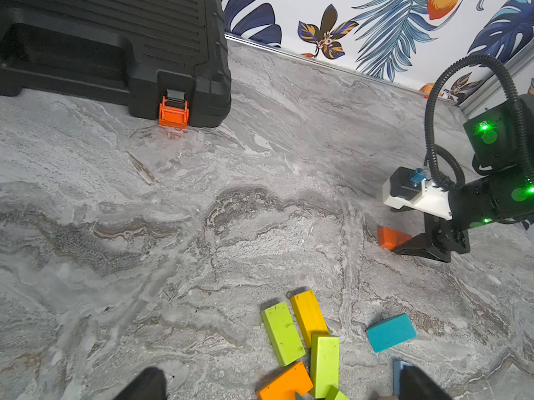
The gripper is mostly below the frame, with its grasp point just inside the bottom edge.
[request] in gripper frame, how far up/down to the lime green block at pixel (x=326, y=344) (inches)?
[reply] For the arm to point straight at the lime green block at pixel (x=326, y=344), its up/down shift in the gripper's frame is 7 in down.
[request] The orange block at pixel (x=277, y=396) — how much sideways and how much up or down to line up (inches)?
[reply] The move is 0 in left and 8 in down.
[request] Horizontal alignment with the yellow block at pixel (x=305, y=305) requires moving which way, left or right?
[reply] Right.
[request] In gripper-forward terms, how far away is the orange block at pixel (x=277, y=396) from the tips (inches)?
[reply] Roughly 5 in ahead of the tips.
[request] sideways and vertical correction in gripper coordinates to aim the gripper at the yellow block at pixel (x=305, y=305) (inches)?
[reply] Aligning the claw with the yellow block at pixel (x=305, y=305) in the gripper frame takes 1 in right and 6 in down.
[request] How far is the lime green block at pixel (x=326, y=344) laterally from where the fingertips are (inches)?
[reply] 2 in right, more or less.
